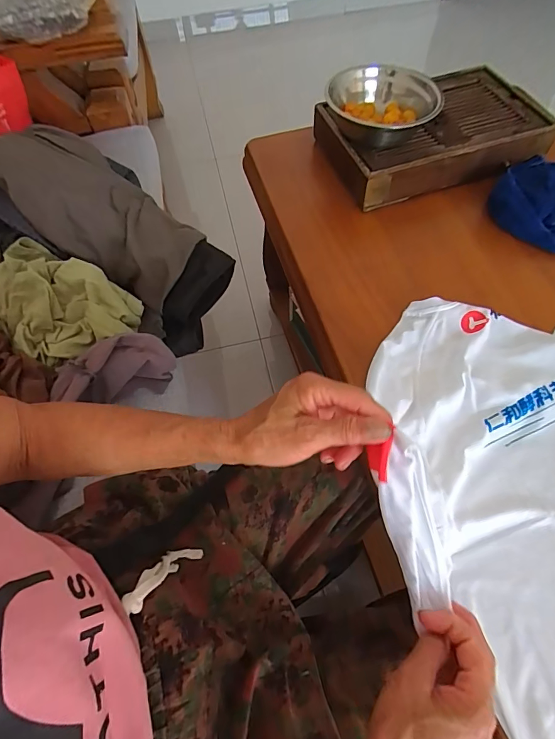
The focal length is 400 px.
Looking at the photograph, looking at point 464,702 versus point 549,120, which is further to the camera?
point 549,120

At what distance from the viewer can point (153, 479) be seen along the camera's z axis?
425mm

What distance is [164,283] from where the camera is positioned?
0.516 metres

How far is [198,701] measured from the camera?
0.910ft

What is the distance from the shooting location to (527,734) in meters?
0.320

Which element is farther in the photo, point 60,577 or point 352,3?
point 352,3

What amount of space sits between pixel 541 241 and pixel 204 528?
1.866 feet

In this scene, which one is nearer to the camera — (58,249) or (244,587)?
(244,587)

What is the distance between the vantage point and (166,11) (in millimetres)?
1539

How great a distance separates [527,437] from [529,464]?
29mm

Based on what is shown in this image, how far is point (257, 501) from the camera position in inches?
17.23

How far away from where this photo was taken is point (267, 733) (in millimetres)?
314

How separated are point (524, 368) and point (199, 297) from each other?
1.325 feet

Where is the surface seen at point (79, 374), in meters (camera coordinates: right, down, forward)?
(-0.234, 0.006, 0.471)

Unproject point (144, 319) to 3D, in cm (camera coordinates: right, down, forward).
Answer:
(-18.5, -7.0, 55.4)

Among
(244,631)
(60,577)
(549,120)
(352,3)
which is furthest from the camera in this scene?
(352,3)

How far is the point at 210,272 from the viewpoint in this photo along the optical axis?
51.0 centimetres

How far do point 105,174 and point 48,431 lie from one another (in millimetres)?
370

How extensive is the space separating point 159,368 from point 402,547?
0.343m

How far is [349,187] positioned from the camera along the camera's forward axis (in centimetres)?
63.0

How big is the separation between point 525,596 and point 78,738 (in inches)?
14.61

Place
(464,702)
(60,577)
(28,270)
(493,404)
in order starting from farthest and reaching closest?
(28,270)
(493,404)
(464,702)
(60,577)

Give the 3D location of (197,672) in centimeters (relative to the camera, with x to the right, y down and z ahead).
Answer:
(-5.8, 21.8, 28.9)
